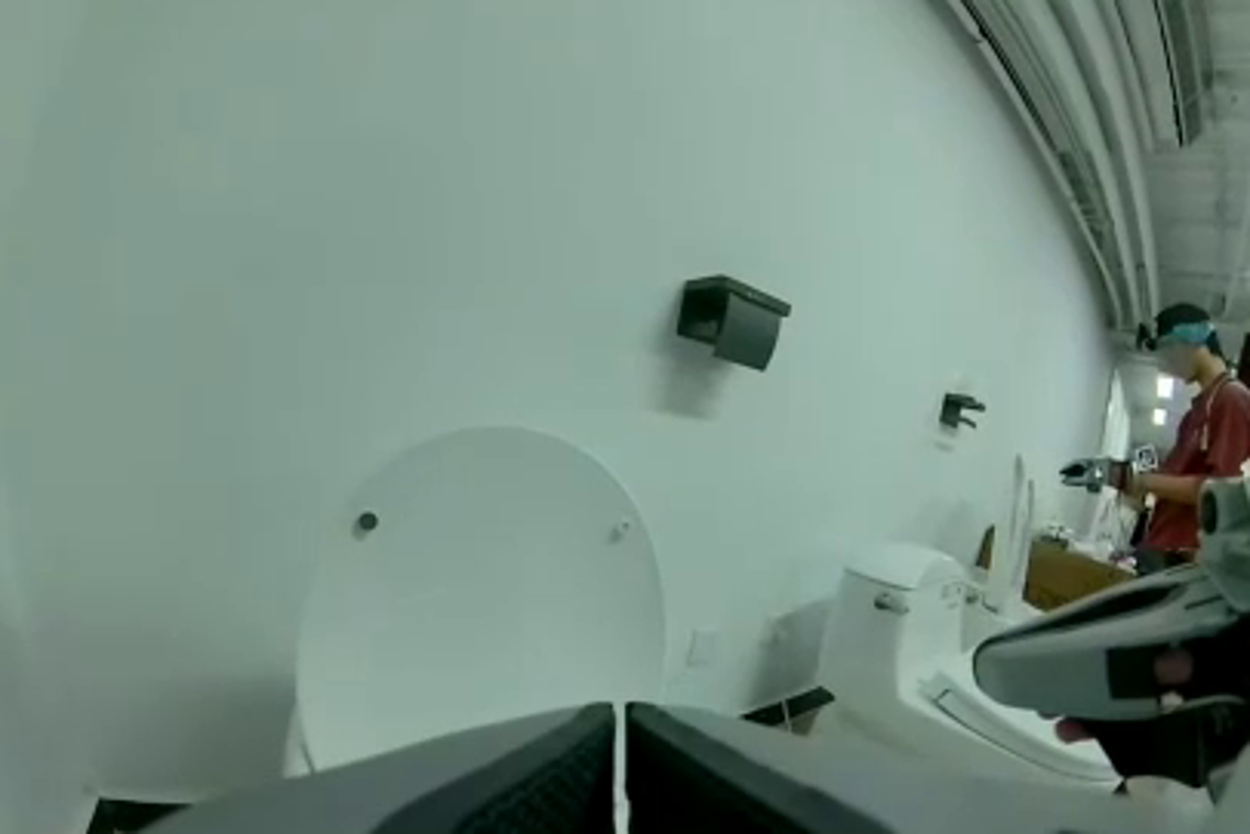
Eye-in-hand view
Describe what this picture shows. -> A gripper's view of a white wall with dark holders mounted on it, toilets with raised lids below, and a person in a red shirt at the right.
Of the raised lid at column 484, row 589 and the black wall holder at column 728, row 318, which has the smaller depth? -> The raised lid.
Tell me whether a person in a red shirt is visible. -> Yes, a person in a red shirt is standing at the right side.
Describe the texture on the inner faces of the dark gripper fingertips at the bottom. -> A fine, grid-like texture
